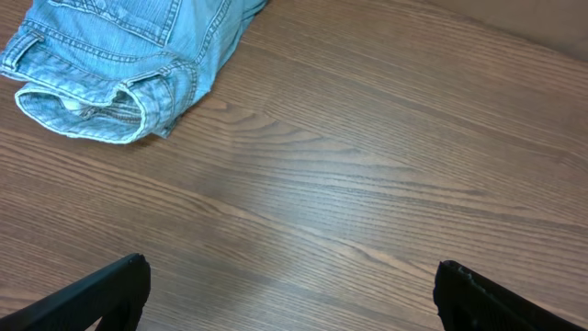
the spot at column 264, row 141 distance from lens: 38.8 centimetres
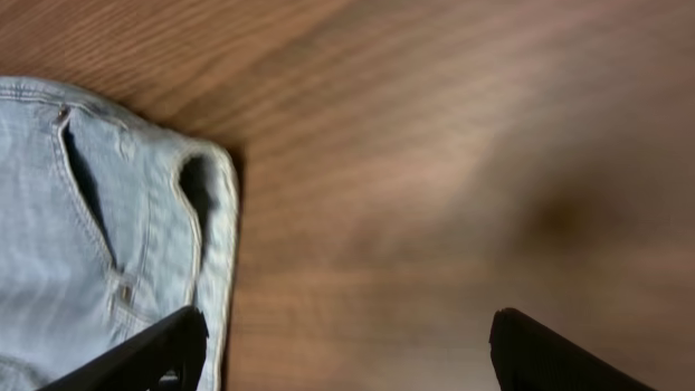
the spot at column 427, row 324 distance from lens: 15.5 centimetres
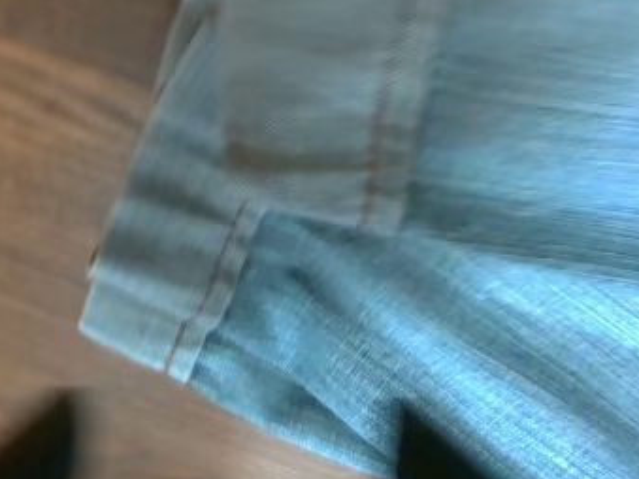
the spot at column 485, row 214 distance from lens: 14.4 centimetres
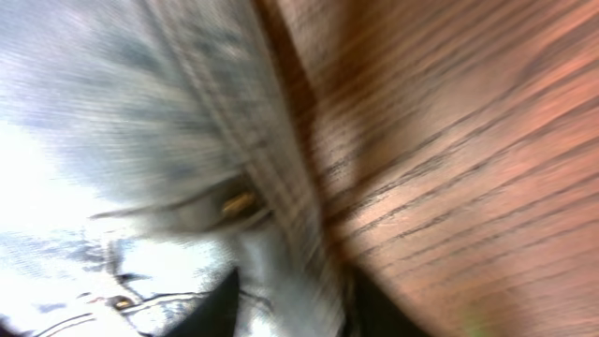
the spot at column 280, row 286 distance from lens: 10.9 centimetres
